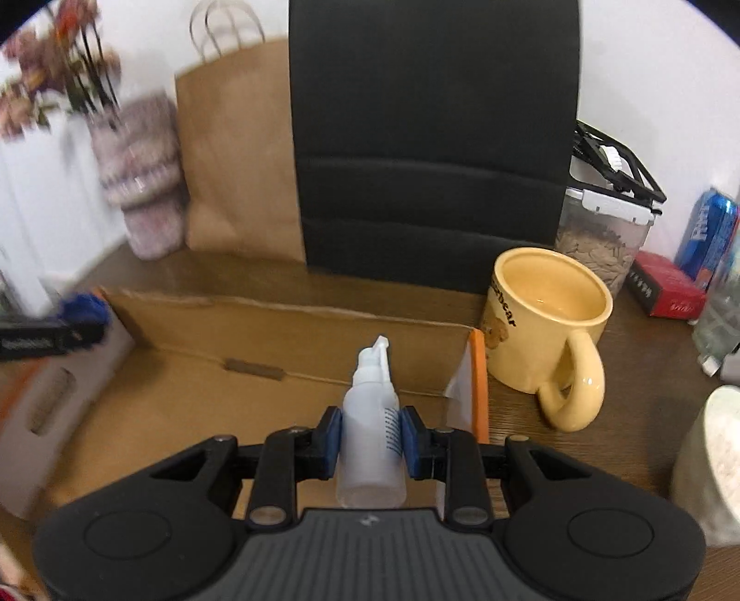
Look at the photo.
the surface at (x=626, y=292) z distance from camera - 34 centimetres
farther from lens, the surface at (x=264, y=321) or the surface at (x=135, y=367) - the surface at (x=135, y=367)
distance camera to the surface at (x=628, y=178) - 23 centimetres
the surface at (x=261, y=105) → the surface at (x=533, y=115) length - 27 centimetres
